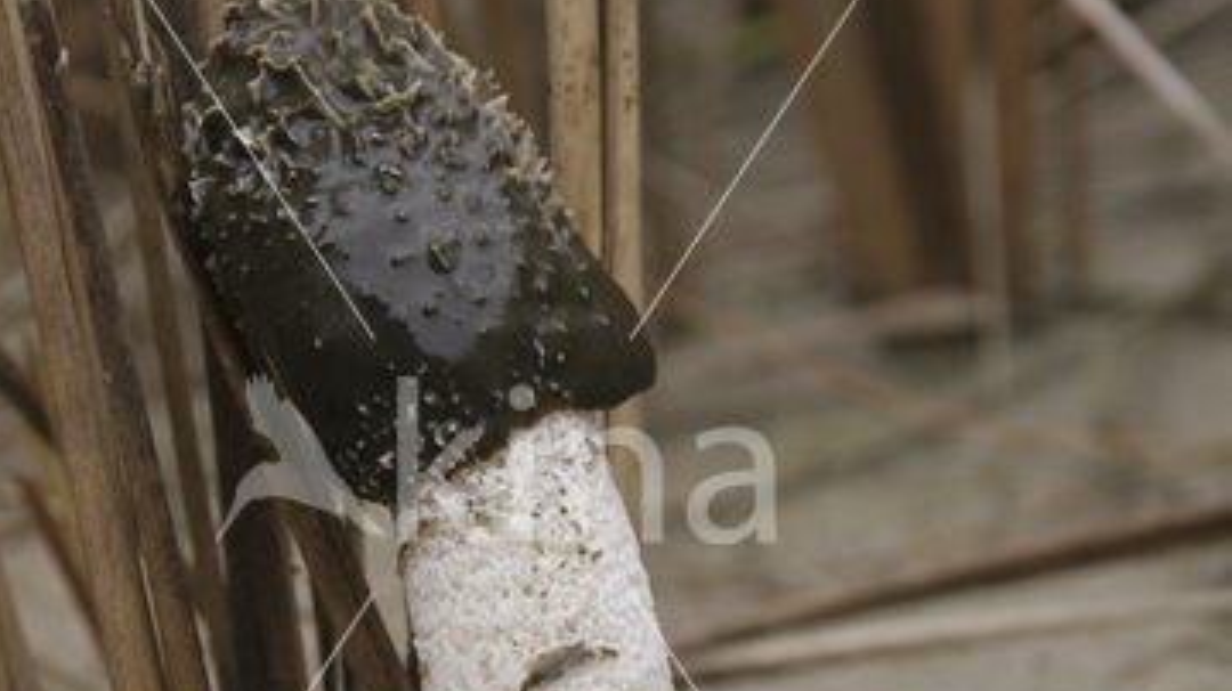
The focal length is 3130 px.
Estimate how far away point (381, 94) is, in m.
0.31
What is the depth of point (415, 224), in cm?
31.0
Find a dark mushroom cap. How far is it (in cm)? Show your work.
Location: (391, 234)
Edge pixels: (227, 15), (528, 419)
Size in the image = sqrt((528 - 227)**2 + (419 - 15)**2) = 504 px
True size ~ 5.0 cm
Depth = focal length * true size / size in the image = 3130 * 5.0 / 504 = 31.1 cm
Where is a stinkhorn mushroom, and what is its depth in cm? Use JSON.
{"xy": [494, 528], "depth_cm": 32.2}
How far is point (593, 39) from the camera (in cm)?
34.3
